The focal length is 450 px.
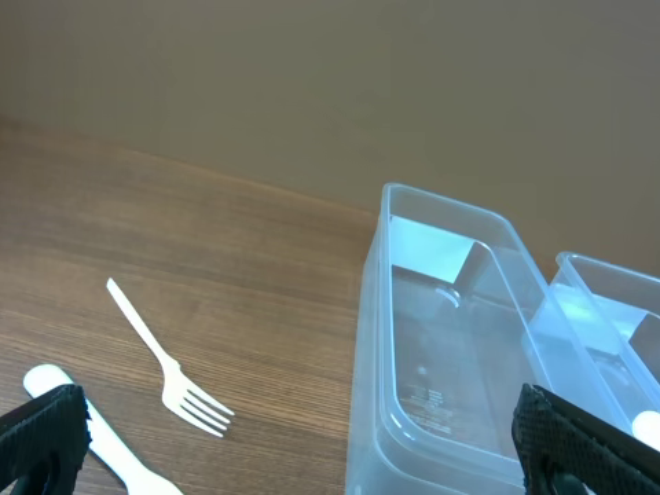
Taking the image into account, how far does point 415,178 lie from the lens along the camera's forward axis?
0.61m

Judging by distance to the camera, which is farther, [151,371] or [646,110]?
[646,110]

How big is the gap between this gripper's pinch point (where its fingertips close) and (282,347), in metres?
0.27

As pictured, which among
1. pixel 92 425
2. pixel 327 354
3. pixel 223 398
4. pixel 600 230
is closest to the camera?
pixel 92 425

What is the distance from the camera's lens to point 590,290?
1.409 ft

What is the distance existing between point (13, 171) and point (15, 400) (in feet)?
1.06

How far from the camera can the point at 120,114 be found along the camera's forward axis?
0.58 m

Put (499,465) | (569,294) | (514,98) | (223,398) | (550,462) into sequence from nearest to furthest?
(550,462)
(499,465)
(223,398)
(569,294)
(514,98)

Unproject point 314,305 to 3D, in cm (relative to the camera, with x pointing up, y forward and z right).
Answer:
(-5.4, 41.4, -1.5)

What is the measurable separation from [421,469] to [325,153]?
0.46 m

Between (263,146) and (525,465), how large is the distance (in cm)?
55.0

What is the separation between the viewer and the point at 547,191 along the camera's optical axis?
0.62 meters

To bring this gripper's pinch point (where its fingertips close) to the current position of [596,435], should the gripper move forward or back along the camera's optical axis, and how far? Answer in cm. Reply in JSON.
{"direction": "back", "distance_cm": 2.2}

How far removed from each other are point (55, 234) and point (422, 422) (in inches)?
14.03

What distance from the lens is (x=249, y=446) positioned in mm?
273

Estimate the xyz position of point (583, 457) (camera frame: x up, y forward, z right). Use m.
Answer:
(-0.034, 0.075, 0.041)

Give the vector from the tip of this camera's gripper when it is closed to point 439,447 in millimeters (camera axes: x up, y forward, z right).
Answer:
(-52, 99, 53)

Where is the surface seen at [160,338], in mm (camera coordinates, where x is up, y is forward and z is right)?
(-68, 325, -127)

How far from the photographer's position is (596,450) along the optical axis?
0.235ft

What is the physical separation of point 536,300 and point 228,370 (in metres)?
0.27

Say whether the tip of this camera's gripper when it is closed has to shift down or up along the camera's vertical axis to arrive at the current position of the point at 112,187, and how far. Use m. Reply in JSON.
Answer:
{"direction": "up", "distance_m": 0.103}

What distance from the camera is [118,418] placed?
10.30 inches

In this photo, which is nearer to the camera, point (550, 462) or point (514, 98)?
point (550, 462)

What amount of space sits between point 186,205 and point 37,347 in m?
0.25

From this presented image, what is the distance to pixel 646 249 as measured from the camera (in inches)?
25.93

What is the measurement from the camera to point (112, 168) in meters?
0.54

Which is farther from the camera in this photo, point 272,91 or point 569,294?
point 272,91
